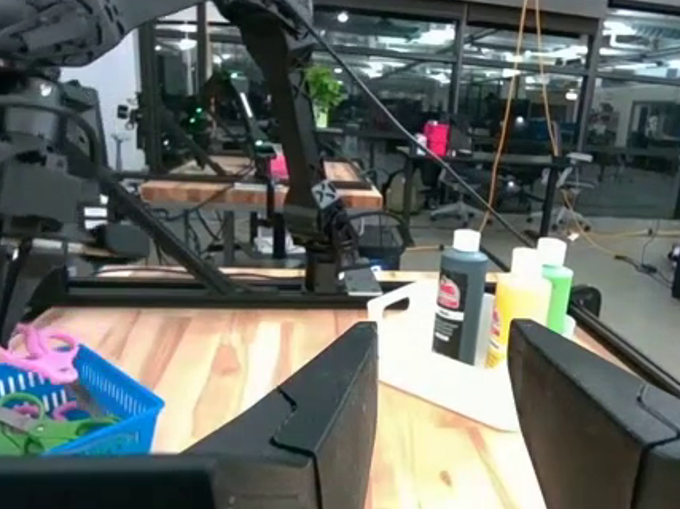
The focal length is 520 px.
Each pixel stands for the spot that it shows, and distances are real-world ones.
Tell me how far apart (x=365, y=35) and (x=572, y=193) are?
2.37 m

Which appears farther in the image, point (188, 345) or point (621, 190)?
point (621, 190)

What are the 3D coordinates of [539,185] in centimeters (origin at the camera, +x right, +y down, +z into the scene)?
(185.4, -64.6, 466.3)

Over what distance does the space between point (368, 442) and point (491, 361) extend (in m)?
0.40

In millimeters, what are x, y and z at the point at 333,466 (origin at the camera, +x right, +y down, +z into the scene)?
(-1, 27, 66)

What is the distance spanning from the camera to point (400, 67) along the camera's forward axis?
4482mm

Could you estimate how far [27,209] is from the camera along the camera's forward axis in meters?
0.38

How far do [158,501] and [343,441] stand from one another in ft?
0.12

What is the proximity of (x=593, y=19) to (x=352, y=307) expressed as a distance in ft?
15.61

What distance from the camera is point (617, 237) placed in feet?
15.61

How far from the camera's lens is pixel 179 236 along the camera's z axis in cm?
73.1

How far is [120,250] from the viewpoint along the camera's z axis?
44.9 cm

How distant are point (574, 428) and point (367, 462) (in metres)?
0.04

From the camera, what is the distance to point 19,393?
1.481ft

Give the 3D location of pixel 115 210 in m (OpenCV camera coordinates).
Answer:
(-0.292, -0.057, 0.723)

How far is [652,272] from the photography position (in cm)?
407.2

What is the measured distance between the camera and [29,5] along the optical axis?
1.327 ft

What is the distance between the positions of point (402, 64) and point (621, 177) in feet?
7.65

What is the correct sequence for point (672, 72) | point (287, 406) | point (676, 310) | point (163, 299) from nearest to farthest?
1. point (287, 406)
2. point (163, 299)
3. point (676, 310)
4. point (672, 72)

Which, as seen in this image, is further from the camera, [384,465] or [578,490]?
[384,465]

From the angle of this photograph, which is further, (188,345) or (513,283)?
(188,345)

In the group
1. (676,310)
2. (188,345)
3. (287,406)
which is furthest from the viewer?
(676,310)

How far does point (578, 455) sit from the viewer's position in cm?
7.6
